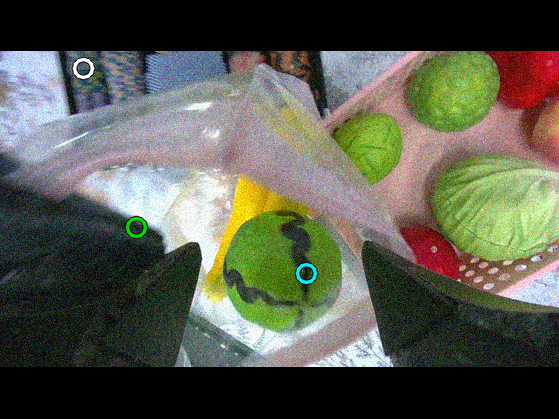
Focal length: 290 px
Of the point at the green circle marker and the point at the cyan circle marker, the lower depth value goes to the point at the green circle marker.
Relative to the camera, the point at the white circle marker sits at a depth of 12.3 inches.
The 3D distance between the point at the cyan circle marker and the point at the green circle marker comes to 3.5 inches.
